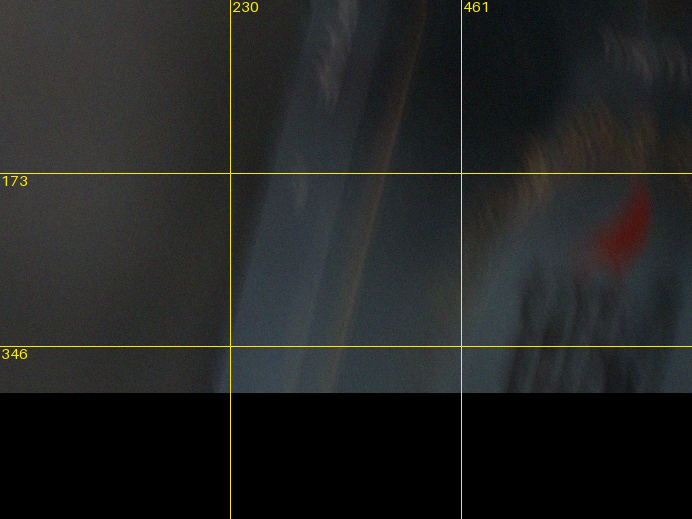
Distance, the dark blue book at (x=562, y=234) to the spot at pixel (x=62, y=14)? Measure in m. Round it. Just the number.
0.10
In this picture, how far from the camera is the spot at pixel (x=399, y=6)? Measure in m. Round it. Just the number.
0.12
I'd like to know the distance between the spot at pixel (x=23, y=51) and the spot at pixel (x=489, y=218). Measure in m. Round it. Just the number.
0.09
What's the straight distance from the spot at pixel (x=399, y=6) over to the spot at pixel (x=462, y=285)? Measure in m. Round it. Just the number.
0.05
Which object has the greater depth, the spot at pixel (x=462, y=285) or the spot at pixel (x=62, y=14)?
spot at pixel (x=62, y=14)
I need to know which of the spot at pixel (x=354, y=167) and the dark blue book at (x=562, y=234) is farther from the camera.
dark blue book at (x=562, y=234)
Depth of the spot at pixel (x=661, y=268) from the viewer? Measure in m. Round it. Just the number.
0.16
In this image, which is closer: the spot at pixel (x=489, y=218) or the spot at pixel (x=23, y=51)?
spot at pixel (x=489, y=218)
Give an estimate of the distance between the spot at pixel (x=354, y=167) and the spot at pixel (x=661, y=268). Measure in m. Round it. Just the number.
0.08
